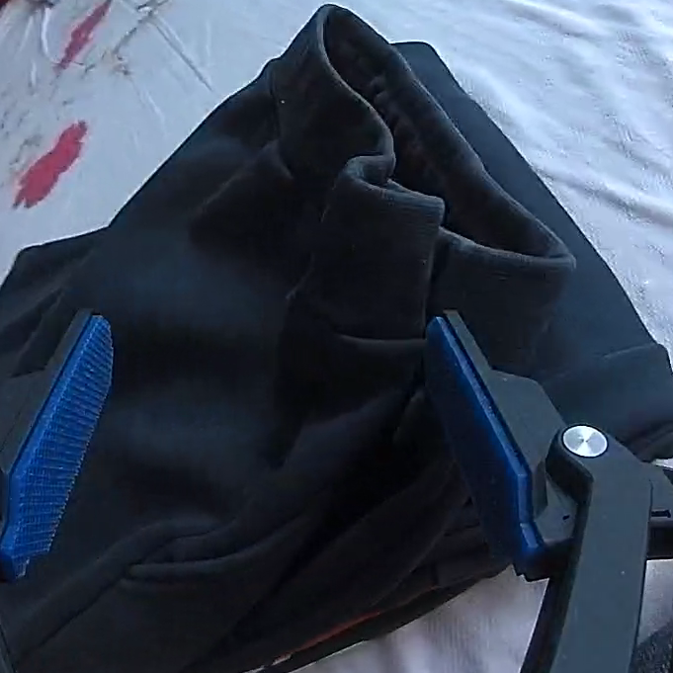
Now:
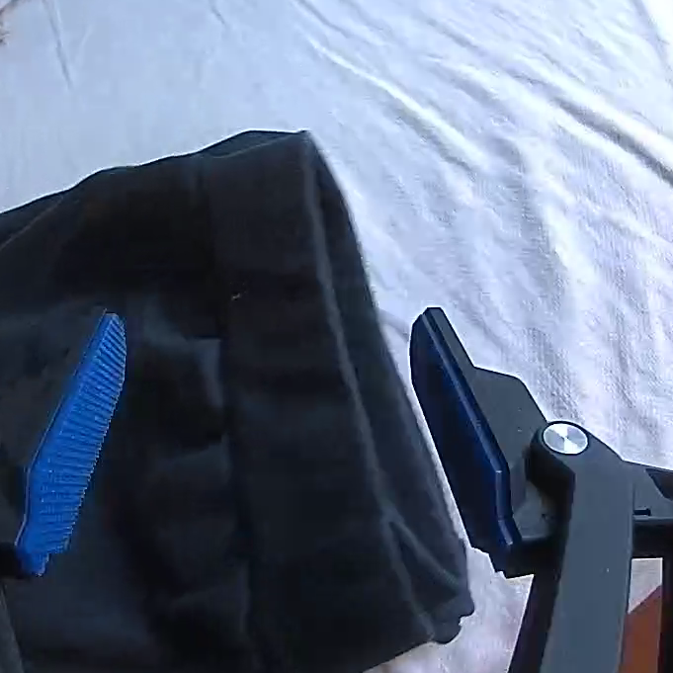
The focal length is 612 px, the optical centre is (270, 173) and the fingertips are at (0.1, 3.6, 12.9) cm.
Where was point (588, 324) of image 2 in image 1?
out of view
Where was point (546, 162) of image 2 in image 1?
[652, 13]
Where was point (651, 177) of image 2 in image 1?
out of view
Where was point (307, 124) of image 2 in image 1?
[428, 39]
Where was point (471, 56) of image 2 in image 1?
out of view
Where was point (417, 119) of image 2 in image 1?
[532, 11]
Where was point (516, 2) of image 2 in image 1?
out of view
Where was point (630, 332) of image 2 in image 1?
out of view
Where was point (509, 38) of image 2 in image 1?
out of view
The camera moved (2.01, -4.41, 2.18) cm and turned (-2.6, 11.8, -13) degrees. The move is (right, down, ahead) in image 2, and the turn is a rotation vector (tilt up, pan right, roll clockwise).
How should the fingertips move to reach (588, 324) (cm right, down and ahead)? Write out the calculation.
In image 1: out of view, so can't triangulate
Depth by eye: about 19.7 cm
Right of the camera: about 11.6 cm
Down from the camera: about 5.5 cm
From the fingertips = (right, down, depth) - fingertips = (11.6, 5.5, 19.7) - (0.1, 3.6, 12.9) = (11.5, 1.9, 6.8) cm
Would closing now pinch that exact spot? no
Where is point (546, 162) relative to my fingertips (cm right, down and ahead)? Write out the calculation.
In image 1: (652, 13)
Lens distortion: too large to triangulate
Depth by eye: about 24.2 cm
Right of the camera: about 11.7 cm
Down from the camera: about -0.5 cm
From the fingertips = (right, down, depth) - fingertips = (11.7, -0.5, 24.2) - (0.1, 3.6, 12.9) = (11.6, -4.1, 11.3) cm
Would closing now pinch that exact spot? no
